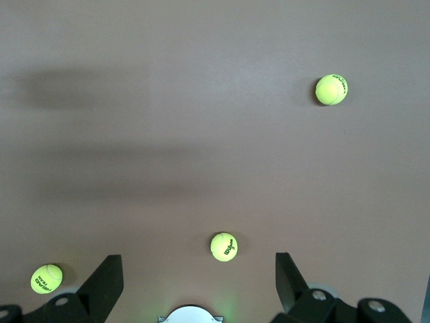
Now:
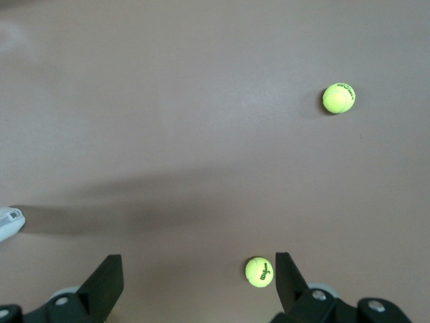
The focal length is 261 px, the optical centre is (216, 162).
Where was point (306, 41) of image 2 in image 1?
[310, 24]
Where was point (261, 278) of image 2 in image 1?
[225, 252]
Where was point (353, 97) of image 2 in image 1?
[345, 91]
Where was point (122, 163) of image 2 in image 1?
[101, 119]
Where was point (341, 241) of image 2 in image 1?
[306, 229]
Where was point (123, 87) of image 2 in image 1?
[112, 36]
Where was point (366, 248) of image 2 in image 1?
[328, 239]
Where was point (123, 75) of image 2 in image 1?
[114, 23]
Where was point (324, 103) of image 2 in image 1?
[316, 92]
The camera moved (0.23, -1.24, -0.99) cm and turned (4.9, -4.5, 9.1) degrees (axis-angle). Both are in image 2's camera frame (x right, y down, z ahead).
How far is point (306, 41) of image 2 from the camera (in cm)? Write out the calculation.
In image 1: (310, 24)
Lens distortion: small
Corrected for the turn = (310, 24) rotated by (-4.9, 4.5, -9.1) degrees = (308, 34)
Disparity in y = 34 - 41 = -7 px, too small to triangulate
Depth ≈ 60.2 cm
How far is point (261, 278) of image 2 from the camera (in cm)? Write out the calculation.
In image 1: (225, 252)
Lens distortion: small
Corrected for the turn = (225, 252) rotated by (-4.9, 4.5, -9.1) degrees = (263, 274)
Disparity in y = 274 - 278 = -4 px, too small to triangulate
Depth ≈ 62.2 cm
